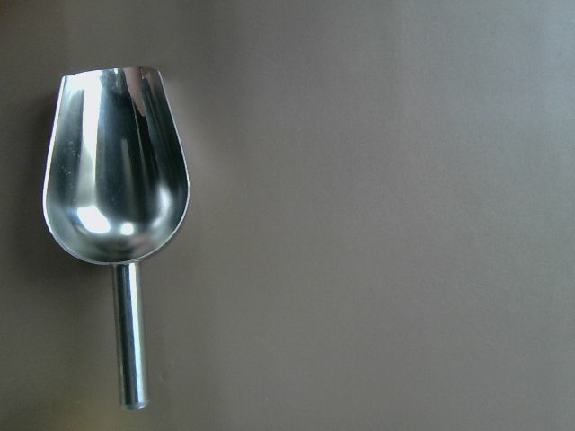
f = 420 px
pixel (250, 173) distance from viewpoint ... 0.323 meters
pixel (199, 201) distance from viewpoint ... 0.322 meters
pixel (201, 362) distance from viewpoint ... 0.327 meters
